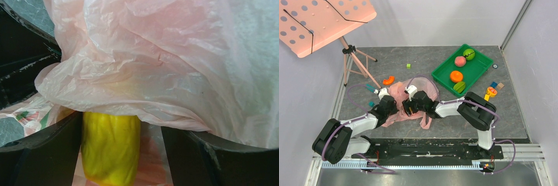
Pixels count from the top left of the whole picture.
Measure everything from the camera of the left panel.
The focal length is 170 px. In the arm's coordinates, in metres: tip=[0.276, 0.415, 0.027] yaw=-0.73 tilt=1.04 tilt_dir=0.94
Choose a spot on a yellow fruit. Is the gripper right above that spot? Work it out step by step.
Yellow fruit: at (111, 151)
Where the gripper would land: (122, 112)
Offset right in the picture ≈ 0.000 m
Offset up in the picture ≈ -0.027 m
Picture right, in the arm's axes = (cos(yaw), sin(yaw)) = (cos(-0.73), sin(-0.73)) = (0.745, -0.667)
Picture up, in the arm's axes = (-sin(yaw), cos(yaw)) = (0.667, 0.745)
Move = offset right · picture right + offset up · picture up = 0.000 · (0.745, -0.667) + (-0.027) · (0.667, 0.745) = (-0.018, -0.020) m
New position = tip + move = (0.276, 0.415) + (-0.018, -0.020) = (0.258, 0.395) m
Length of the move = √((-0.018)² + (-0.020)²) = 0.027 m
Lined up (within 0.02 m)? 0.027 ≥ 0.02, so no
